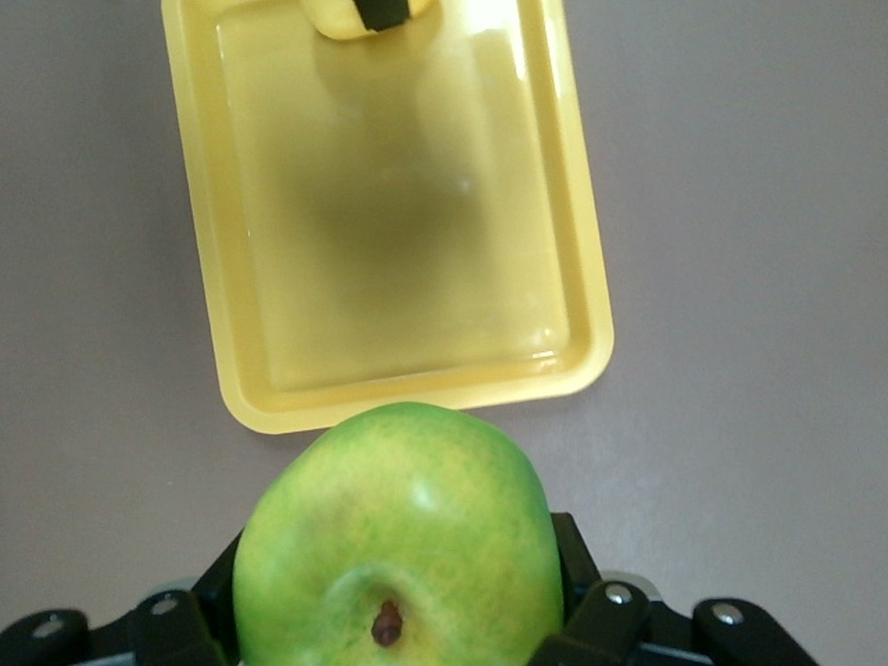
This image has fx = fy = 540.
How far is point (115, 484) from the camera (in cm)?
40.8
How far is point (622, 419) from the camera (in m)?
0.366
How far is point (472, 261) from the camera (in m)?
0.370
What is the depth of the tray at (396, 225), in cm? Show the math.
Actual size ≈ 26.1 cm
Opposite edges: (195, 221), (587, 165)
Apparent size = √((587 − 195)² + (221 − 165)²) = 396 px
Distance = focal length × actual size / apparent size = 540 × 26.1 / 396 = 35.6 cm
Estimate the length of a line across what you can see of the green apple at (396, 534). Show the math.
Actual size ≈ 7.1 cm
Opposite edges: (243, 534), (552, 534)
Apparent size = 552 − 243 = 309 px
